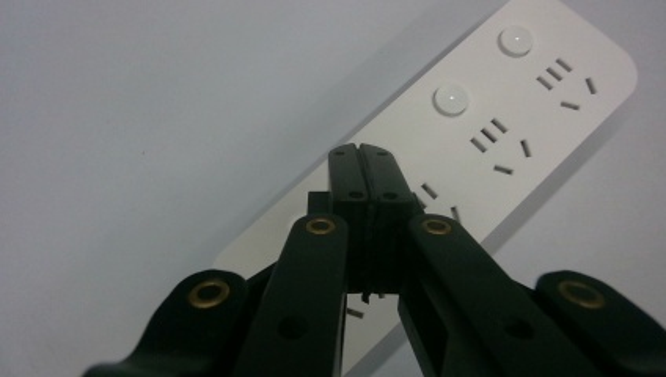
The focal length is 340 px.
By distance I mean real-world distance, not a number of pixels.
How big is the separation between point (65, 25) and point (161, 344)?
9.59 inches

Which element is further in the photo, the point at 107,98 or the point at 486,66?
the point at 107,98

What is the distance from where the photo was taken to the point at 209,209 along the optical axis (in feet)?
0.574

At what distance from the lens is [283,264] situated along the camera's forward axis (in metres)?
0.065

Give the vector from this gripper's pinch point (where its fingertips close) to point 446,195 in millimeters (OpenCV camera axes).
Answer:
(36, 1, 27)

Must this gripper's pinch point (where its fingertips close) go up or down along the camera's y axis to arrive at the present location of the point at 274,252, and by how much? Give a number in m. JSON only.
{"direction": "down", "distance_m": 0.023}

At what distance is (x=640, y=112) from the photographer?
0.176m

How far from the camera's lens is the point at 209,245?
0.171m

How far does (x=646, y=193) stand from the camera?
166mm

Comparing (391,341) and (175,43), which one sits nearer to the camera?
(391,341)

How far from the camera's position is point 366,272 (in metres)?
0.086

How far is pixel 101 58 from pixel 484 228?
228 millimetres

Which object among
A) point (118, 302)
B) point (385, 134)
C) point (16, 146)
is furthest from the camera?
point (16, 146)

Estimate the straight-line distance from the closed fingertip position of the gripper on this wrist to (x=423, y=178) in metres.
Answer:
0.040

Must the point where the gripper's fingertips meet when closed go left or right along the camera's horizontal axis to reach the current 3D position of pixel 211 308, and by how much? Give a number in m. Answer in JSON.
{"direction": "left", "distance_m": 0.030}

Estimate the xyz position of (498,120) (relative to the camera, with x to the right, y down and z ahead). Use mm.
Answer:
(70, -29, 145)

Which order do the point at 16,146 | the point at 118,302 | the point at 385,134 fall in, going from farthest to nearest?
the point at 16,146 → the point at 118,302 → the point at 385,134

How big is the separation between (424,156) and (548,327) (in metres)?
0.097

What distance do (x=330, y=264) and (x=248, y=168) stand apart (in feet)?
0.408

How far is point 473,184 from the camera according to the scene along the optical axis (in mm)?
139

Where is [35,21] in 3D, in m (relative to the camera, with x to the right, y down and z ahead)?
(-0.184, -0.104, 0.210)

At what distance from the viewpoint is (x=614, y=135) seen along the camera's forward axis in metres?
0.174

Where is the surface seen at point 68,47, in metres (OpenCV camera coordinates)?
(-0.159, -0.085, 0.204)

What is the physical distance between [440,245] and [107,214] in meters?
0.176

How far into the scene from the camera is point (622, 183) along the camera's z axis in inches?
6.59

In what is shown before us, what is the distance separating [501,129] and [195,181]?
14.9cm

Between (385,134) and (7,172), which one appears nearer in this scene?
(385,134)
